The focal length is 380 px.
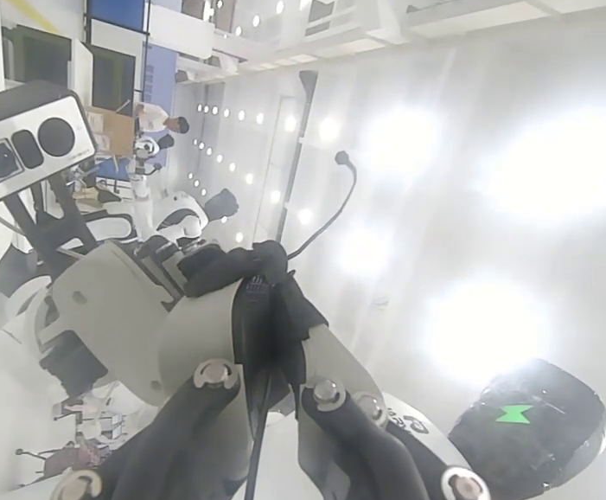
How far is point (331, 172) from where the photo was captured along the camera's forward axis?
6098 mm

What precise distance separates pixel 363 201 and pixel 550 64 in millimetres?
2457

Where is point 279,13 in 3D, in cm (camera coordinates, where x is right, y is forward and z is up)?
(-40.1, 643.3, 359.6)

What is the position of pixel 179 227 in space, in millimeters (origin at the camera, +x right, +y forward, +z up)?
(-800, 2446, 130)

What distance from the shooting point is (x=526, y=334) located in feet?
12.690

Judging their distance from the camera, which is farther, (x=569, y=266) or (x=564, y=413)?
(x=569, y=266)

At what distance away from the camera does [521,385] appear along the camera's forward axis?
624 mm

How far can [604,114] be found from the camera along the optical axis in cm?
363.7

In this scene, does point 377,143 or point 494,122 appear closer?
point 494,122

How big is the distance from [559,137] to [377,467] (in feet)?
15.158

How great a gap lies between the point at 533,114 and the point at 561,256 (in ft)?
4.725

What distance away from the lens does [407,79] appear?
5.254 m

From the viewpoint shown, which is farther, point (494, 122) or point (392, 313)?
point (392, 313)

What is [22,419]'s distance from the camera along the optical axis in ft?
9.765

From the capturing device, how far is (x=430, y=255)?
4810mm

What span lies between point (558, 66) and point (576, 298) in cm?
219.2

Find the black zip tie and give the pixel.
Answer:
(335, 216)

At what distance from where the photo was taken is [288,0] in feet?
20.538
